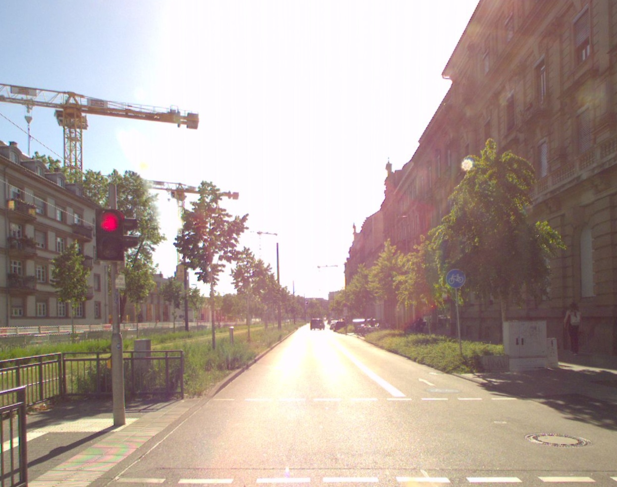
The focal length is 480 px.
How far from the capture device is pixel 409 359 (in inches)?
755

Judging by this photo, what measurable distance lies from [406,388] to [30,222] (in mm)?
41942

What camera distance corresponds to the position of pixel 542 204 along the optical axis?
69.8ft

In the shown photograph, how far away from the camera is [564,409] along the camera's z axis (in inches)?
312

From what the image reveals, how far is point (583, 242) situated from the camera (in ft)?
63.9

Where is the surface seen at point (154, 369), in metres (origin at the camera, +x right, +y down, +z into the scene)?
(-3.75, 3.04, 11.33)

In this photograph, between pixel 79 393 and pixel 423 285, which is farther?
pixel 423 285

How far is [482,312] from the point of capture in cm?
2967

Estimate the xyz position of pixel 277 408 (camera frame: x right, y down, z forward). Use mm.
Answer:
(-550, 2853, 8049)

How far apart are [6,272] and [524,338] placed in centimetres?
4015

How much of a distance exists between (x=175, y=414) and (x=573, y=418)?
20.8 ft

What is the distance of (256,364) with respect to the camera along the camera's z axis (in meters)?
16.5

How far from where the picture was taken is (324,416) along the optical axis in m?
7.28

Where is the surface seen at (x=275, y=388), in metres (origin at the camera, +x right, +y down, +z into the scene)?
(-0.75, 3.25, 10.50)

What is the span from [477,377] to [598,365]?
4.24 metres

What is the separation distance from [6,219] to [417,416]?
42604 mm

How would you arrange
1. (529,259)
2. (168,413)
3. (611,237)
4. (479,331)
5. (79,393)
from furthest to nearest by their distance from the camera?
(479,331), (611,237), (529,259), (79,393), (168,413)

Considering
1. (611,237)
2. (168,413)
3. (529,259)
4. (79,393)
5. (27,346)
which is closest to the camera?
(168,413)

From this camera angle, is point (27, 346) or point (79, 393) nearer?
point (79, 393)

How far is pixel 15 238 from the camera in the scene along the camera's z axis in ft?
136

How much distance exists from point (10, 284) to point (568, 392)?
1682 inches

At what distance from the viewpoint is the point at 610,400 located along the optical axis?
27.8 ft

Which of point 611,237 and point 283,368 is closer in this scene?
point 283,368
